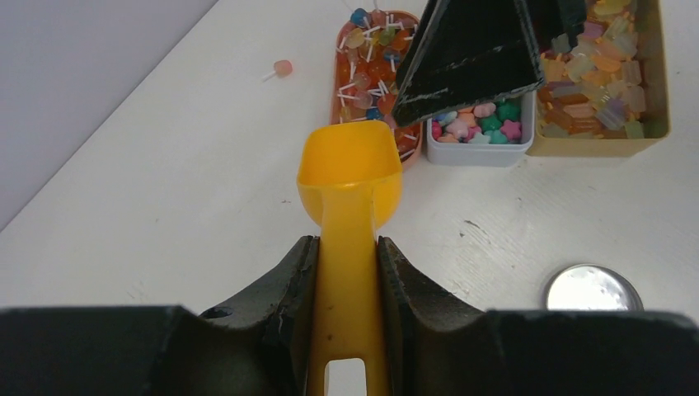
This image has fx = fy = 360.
Point (615,77) is at a depth of 37.2 cm.
From the lens, point (507,91) is about 17.9 cm away.
The z-distance from the camera to point (245,318) is 6.7 cm.
The distance separating point (615,77) and point (283,318) is roughly 44.5 cm.
The camera's distance to point (276,191) comes out to 43.8 cm.
Looking at point (260,298) and point (443,166), the one further back is point (443,166).
The photo places point (283,318) at a depth of 7.0 cm.
From point (507,91) to point (443,166) it is 22.8 cm.
